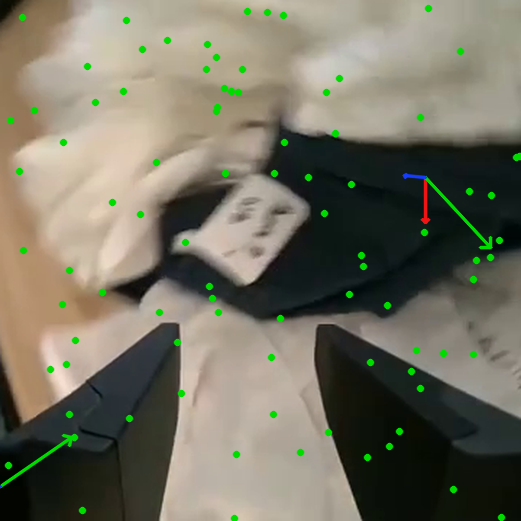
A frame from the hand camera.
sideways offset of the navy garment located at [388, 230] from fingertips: right by 2.7 in
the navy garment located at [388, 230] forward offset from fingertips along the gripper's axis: 3.9 in
